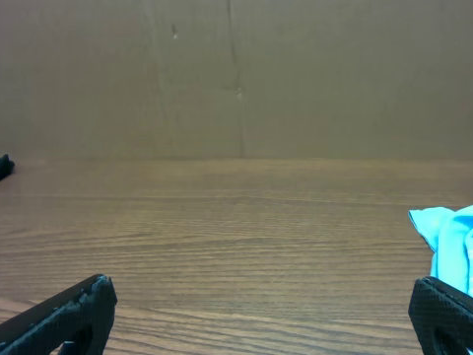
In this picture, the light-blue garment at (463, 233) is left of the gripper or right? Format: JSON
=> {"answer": "right"}
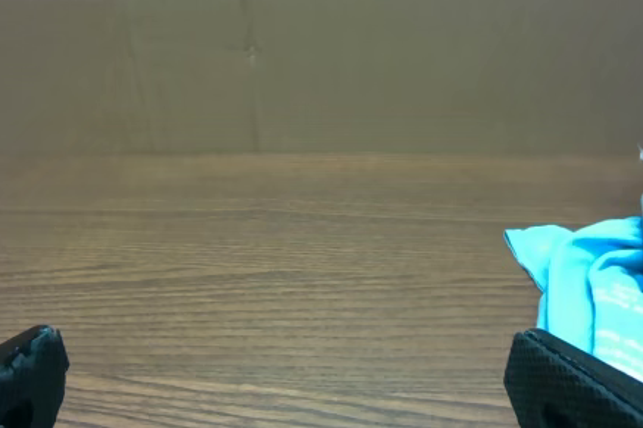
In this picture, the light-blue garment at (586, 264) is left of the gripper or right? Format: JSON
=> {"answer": "right"}
